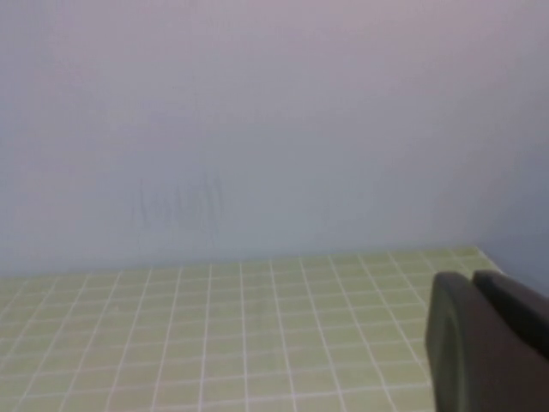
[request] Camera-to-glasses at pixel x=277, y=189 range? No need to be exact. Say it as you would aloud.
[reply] Not visible
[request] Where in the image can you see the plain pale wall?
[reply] x=256, y=129
